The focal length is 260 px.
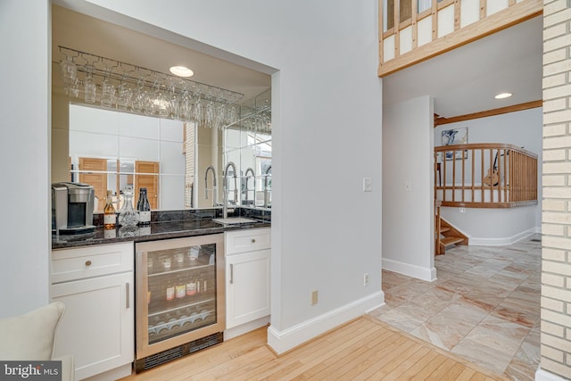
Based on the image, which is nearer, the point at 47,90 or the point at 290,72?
the point at 47,90

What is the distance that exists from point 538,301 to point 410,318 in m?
1.49

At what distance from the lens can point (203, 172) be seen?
272 centimetres

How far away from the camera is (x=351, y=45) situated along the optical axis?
2.30 meters

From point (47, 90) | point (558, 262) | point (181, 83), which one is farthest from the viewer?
point (181, 83)

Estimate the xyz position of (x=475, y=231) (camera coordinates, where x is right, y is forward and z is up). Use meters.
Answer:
(3.93, 5.28, -0.85)

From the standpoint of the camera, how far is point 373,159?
2482mm

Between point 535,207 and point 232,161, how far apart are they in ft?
26.3

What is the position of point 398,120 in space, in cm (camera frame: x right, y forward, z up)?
(154, 350, 96)

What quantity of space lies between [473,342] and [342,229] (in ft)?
4.16

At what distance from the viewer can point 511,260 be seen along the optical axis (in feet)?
13.5

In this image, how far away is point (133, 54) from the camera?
6.30ft

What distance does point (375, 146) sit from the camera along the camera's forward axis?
2498 millimetres

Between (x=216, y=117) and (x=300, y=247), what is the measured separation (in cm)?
150

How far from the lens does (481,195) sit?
206 inches

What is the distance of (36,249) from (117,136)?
141cm

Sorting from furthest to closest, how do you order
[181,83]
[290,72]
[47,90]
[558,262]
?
[181,83] > [290,72] > [558,262] > [47,90]

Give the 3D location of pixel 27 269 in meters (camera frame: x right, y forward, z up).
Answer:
(-1.11, 1.10, -0.34)

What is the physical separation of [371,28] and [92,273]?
9.92 feet

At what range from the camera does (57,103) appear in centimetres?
207

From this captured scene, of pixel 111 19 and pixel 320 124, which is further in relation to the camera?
pixel 320 124

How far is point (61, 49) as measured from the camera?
1.83m

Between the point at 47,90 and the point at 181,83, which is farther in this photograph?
the point at 181,83
